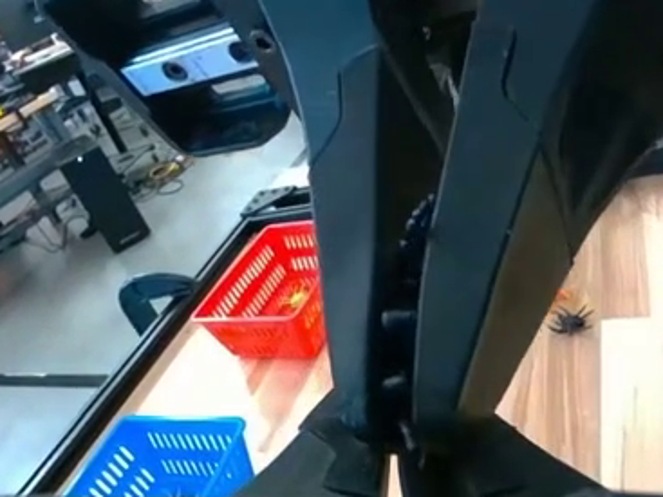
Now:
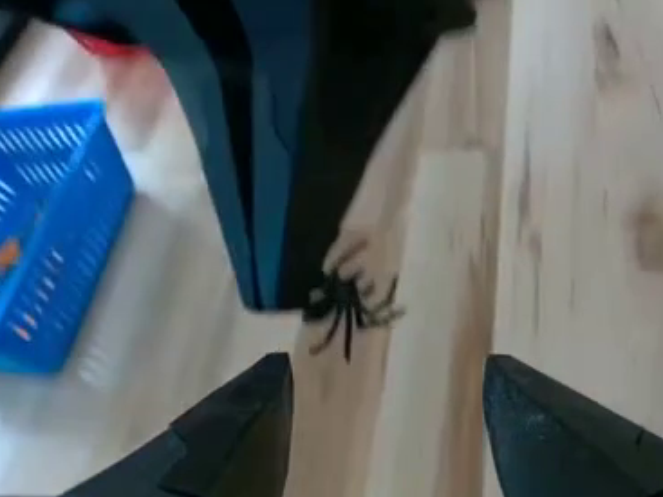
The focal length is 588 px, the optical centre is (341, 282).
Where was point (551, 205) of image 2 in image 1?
out of view
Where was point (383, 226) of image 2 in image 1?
out of view
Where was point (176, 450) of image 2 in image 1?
on the gripper
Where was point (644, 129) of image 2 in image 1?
out of view
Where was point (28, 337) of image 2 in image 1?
out of view
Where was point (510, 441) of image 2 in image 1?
on the gripper
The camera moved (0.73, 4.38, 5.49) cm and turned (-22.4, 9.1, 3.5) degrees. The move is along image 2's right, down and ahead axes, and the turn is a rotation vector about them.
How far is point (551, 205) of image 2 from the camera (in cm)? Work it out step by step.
Same point in image 1: out of view, so can't triangulate
Estimated depth ~ 27.2 cm
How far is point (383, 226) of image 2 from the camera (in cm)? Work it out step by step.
Same point in image 1: out of view, so can't triangulate
Estimated depth ~ 29.2 cm
